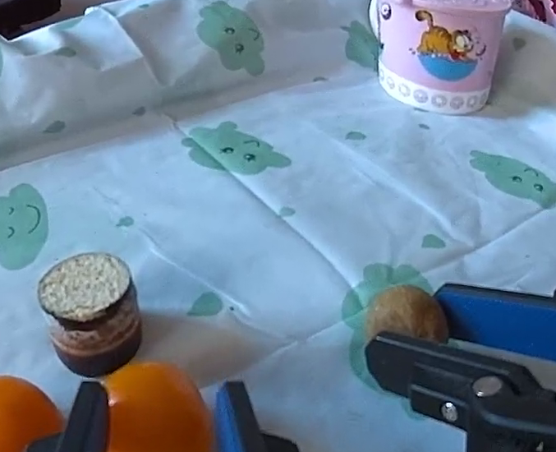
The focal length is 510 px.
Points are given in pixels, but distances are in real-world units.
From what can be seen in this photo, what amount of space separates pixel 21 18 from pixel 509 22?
1.779 metres

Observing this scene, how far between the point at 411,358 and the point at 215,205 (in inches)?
5.15

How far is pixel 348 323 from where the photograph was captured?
0.592 feet

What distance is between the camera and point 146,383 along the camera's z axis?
0.123 meters

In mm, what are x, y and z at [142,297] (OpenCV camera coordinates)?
(-52, 27, 187)

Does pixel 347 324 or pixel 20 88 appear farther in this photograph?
pixel 20 88

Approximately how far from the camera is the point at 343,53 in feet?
1.239

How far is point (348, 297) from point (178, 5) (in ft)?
0.831

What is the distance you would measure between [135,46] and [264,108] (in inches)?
3.66

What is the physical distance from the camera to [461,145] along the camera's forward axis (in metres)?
0.300

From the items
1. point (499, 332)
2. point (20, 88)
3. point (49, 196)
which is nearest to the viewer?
point (499, 332)

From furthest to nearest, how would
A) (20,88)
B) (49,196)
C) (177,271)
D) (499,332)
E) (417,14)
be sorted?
(417,14), (20,88), (49,196), (177,271), (499,332)

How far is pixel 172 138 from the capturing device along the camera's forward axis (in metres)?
0.286

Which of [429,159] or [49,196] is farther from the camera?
[429,159]

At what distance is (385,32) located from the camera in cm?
32.6

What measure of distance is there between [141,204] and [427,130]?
0.615 ft

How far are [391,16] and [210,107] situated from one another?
5.41 inches

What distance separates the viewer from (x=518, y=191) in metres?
0.262

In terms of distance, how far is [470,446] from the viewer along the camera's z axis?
0.094 metres

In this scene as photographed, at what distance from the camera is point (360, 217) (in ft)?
0.757

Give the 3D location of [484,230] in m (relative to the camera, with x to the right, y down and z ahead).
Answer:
(0.102, 0.000, 0.231)

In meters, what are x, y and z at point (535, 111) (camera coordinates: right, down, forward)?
(0.196, -0.086, 0.334)

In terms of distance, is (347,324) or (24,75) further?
(24,75)
